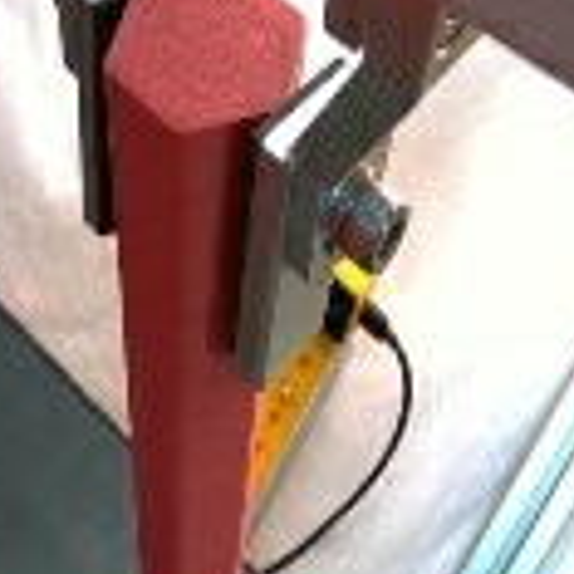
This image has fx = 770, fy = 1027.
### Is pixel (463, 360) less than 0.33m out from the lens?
Nope

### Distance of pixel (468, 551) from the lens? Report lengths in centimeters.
Roughly 59cm

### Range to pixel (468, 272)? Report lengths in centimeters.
Roughly 62cm

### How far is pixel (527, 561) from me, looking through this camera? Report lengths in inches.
Roughly 22in

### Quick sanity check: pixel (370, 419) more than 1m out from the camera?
Nope

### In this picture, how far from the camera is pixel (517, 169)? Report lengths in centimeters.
Roughly 62cm

